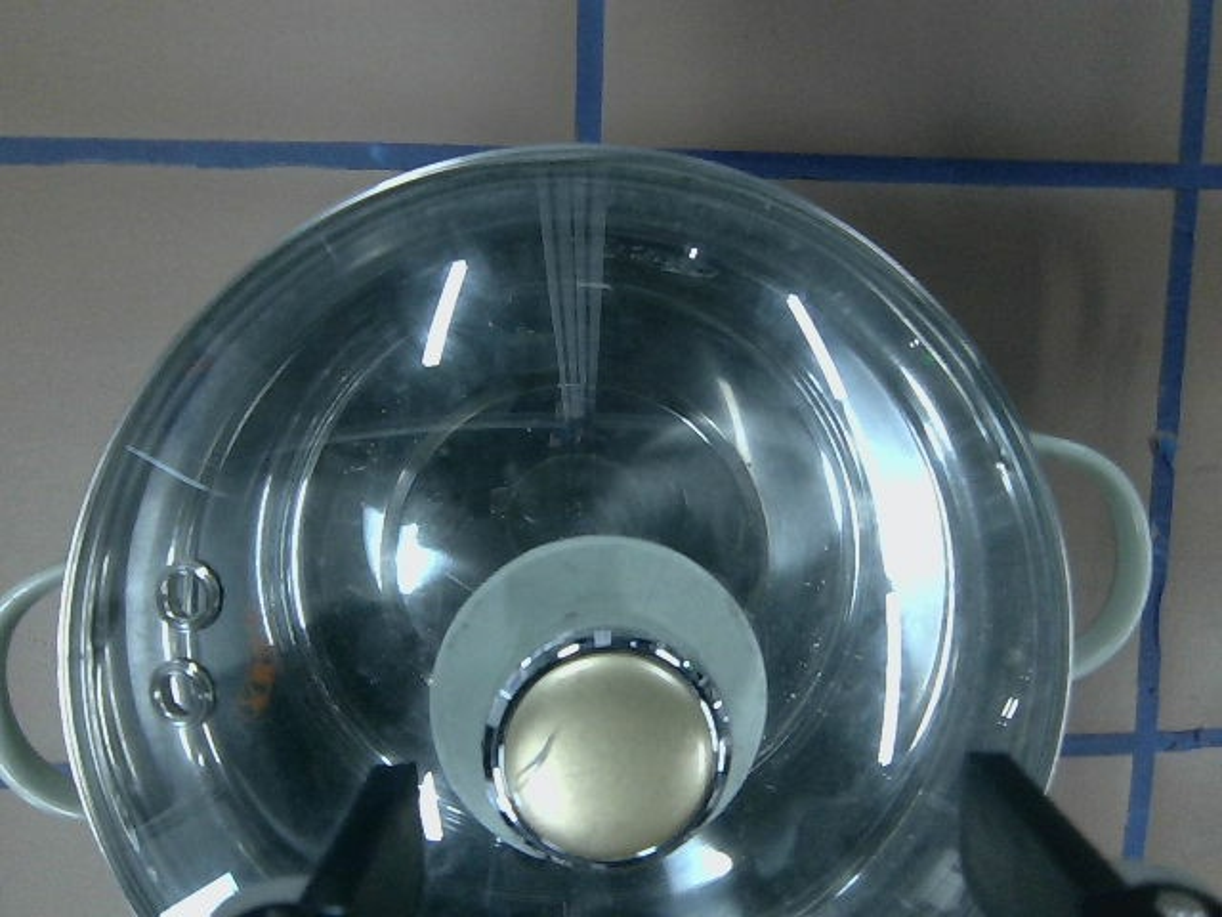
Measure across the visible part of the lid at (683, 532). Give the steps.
Physical size ~ 23.5 cm
Opposite edges: (79, 532), (1058, 532)
Apparent size = 1058 - 79 = 979 px
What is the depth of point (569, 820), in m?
0.16
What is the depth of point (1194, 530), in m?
0.37
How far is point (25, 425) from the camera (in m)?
0.33
